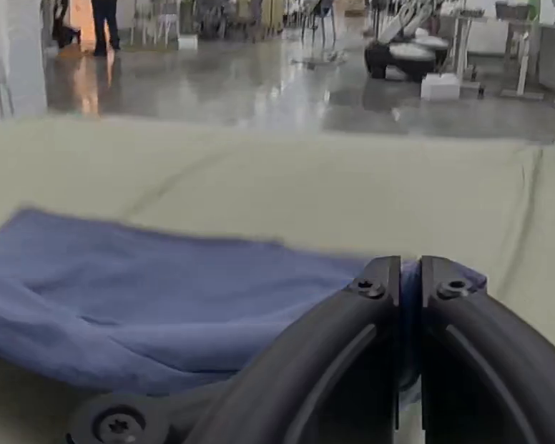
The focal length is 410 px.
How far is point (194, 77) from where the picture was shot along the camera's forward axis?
4.011m

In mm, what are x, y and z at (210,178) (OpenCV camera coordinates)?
(-131, -79, 801)

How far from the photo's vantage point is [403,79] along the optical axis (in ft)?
12.309

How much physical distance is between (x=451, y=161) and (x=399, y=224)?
0.316 m

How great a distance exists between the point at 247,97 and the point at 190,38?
10.470 feet

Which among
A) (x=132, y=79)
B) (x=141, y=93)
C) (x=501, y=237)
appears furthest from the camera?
(x=132, y=79)

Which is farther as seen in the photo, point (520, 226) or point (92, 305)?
point (520, 226)

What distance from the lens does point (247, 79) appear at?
3.933m

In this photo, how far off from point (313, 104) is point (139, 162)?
7.785ft

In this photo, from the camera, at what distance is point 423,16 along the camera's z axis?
345.2 centimetres

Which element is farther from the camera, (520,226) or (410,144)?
(410,144)

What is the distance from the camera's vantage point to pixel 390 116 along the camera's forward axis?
9.025ft

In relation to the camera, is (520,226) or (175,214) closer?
(520,226)

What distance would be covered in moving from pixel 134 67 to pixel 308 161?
4460 millimetres

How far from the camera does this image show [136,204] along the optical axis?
2.336 ft

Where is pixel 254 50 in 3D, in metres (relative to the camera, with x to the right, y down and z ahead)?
(-0.408, -2.411, 5.568)

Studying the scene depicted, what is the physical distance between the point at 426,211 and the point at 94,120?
96.9cm

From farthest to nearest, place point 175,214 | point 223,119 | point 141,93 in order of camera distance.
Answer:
point 141,93
point 223,119
point 175,214

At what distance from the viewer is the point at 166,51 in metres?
5.601

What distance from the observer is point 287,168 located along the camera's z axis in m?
0.842

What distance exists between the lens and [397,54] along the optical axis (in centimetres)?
355.4

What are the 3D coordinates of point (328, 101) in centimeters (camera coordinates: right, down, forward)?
(39.1, -94.4, 311.6)

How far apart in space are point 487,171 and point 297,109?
2.287m
